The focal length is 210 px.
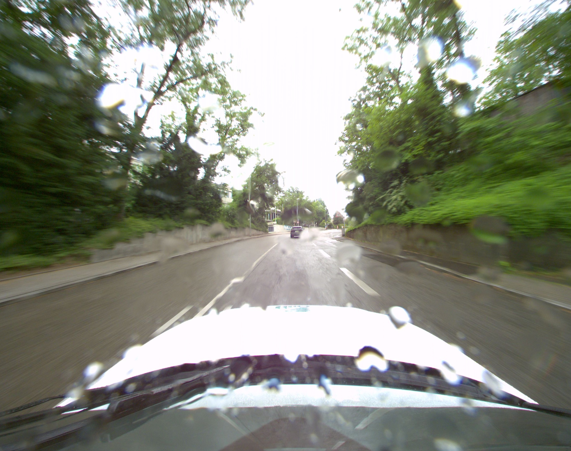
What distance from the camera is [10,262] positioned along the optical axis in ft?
21.3

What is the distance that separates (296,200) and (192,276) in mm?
67099

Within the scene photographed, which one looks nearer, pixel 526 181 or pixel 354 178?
pixel 526 181

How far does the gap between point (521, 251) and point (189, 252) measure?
1413 cm

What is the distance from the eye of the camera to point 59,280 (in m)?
6.04

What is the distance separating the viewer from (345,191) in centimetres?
2297

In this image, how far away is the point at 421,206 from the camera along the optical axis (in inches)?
405

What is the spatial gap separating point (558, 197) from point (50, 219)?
16.3m

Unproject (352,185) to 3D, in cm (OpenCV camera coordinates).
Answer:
(617, -376, 2101)

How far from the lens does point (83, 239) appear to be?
9.02m

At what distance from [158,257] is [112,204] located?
11.6 feet

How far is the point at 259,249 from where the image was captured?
46.9 ft

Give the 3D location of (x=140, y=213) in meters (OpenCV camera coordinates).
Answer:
(-10.02, -0.74, 14.37)

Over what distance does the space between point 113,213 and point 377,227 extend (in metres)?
15.9

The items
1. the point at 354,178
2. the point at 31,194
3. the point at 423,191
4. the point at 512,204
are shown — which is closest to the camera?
the point at 512,204

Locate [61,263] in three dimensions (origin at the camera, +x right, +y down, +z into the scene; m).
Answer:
(-8.31, 1.43, 7.79)

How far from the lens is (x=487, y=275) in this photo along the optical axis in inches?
237

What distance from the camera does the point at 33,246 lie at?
24.3 ft

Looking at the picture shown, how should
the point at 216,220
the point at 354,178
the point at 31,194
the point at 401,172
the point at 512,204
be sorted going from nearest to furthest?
the point at 512,204
the point at 31,194
the point at 401,172
the point at 354,178
the point at 216,220

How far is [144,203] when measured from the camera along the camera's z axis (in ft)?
47.9

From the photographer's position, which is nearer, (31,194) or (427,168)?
(31,194)

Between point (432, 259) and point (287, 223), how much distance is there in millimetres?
65269

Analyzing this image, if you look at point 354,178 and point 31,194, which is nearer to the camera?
point 31,194
